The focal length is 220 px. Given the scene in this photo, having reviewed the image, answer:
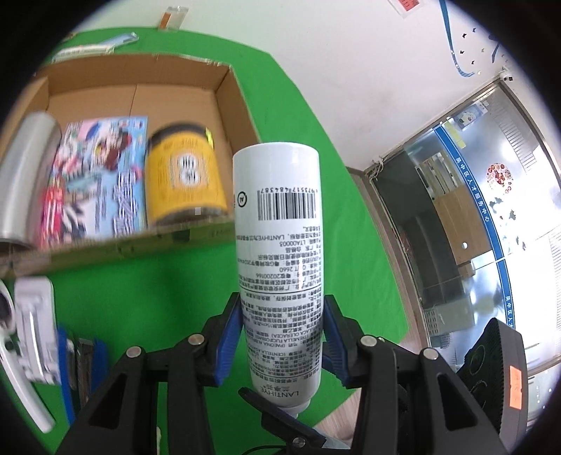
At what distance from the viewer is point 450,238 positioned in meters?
1.513

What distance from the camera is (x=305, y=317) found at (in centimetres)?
9.4

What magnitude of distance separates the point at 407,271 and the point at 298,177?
2.208 meters

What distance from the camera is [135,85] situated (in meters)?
0.230

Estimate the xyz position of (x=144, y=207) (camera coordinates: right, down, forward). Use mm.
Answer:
(-129, -30, 171)

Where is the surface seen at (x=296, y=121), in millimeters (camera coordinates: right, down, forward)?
(35, -287, 465)

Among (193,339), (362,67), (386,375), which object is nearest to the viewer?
(386,375)

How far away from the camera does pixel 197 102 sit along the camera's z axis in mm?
295

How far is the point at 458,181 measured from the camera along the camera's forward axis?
1.365 m

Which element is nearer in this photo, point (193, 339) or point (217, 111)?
point (193, 339)

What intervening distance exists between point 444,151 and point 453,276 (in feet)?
3.763

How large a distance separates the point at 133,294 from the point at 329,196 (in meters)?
0.359

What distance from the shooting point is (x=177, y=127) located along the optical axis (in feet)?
0.550

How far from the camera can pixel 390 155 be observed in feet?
6.072

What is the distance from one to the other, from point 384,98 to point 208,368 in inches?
61.00

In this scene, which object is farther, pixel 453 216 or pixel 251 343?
pixel 453 216

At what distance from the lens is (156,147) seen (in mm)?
166

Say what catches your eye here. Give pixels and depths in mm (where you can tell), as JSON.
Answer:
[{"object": "glass door", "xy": [473, 210]}, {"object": "colourful packet", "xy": [95, 182]}, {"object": "silver roll", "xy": [25, 175]}, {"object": "white printed bottle", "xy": [279, 252], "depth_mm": 88}, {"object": "yellow jar", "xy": [182, 178], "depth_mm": 157}, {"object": "open cardboard box", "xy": [224, 87], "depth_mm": 318}]
